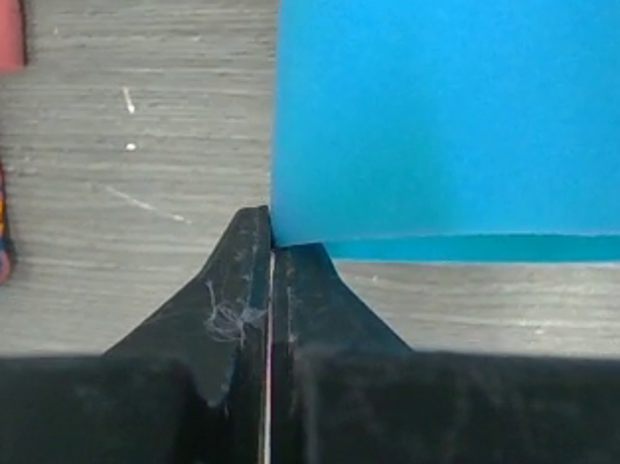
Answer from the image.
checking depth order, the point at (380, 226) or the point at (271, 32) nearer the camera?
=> the point at (380, 226)
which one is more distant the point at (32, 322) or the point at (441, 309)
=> the point at (32, 322)
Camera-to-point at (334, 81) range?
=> 11.2 centimeters
